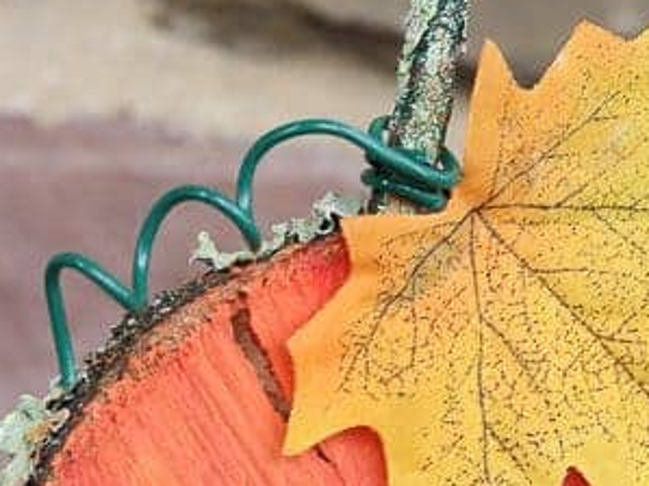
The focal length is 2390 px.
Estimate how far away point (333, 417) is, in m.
0.30
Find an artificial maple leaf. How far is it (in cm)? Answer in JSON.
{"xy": [548, 311], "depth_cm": 30.9}
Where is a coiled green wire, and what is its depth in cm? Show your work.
Location: (239, 213)
Edge pixels: (44, 300), (448, 152)
Size in the image = √((448 - 44)² + (300 - 152)²) = 430 px
True size ≈ 5.5 cm
Distance = focal length × true size / size in the image = 2390 × 5.5 / 430 = 30.6 cm
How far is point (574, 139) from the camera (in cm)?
31.2
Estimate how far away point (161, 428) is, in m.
0.29
